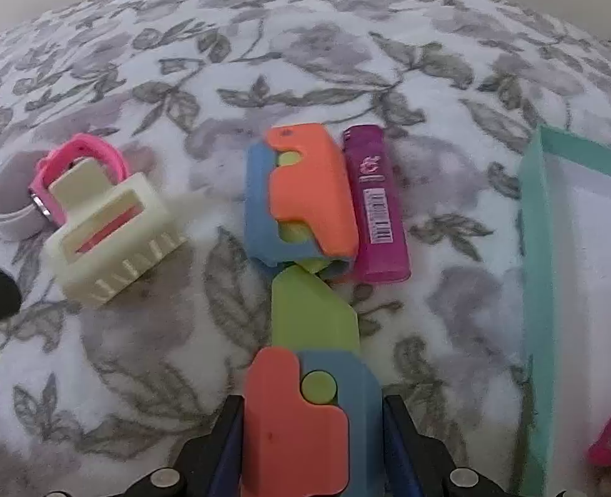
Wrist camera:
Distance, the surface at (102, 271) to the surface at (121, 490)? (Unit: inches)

3.2in

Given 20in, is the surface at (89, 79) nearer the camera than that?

yes

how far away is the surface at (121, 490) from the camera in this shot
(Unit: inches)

4.2in

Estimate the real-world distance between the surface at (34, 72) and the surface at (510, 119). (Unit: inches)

16.9in

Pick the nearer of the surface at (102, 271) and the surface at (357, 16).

the surface at (102, 271)

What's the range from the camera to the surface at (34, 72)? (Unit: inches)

11.9in

